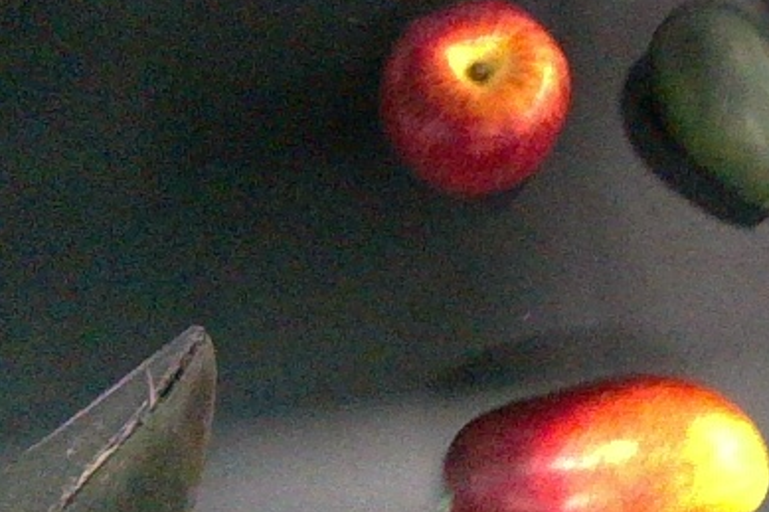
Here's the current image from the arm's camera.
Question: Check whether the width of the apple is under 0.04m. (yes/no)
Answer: No

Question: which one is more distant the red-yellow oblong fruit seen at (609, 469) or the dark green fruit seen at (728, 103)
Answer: The dark green fruit is the more distant one.

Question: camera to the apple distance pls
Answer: Around 0.310m.

